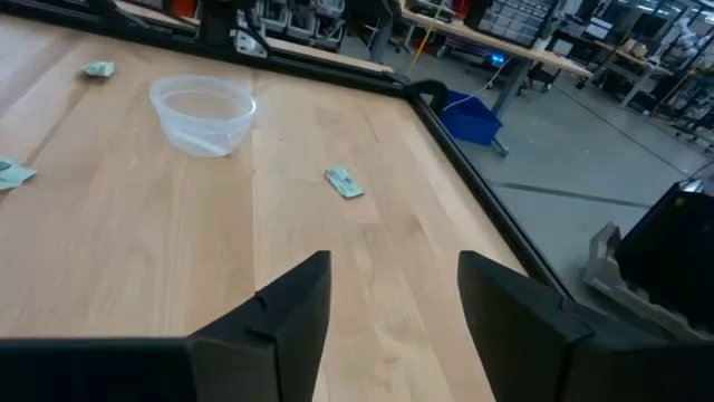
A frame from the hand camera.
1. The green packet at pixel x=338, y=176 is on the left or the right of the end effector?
Left
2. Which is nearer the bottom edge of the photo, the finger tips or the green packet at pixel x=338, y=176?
The finger tips
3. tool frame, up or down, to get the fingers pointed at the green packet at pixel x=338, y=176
Down
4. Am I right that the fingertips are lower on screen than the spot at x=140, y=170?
Yes
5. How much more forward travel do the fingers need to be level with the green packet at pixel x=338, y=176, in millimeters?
326mm
